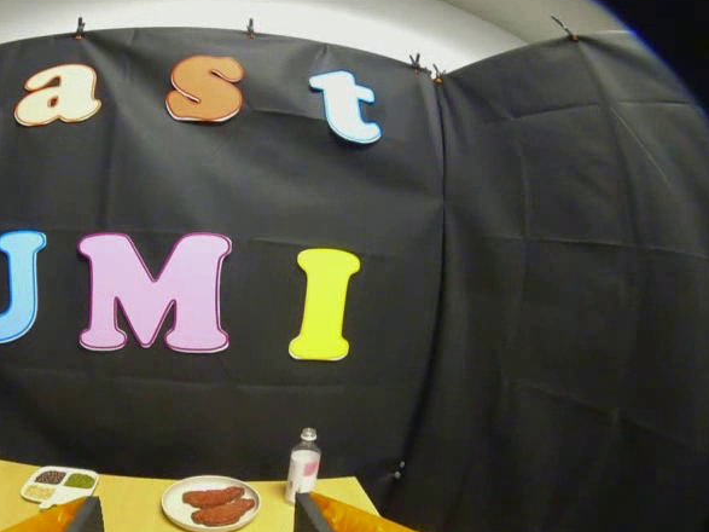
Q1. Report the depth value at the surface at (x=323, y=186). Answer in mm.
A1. 1005 millimeters.

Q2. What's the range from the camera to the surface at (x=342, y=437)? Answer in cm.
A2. 95 centimeters.

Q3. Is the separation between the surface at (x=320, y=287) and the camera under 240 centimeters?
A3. Yes.

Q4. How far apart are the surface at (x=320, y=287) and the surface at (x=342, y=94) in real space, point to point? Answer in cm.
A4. 67 centimeters.

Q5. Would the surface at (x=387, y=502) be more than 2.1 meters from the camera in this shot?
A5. No.

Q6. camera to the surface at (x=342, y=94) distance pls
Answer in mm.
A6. 1095 millimeters.

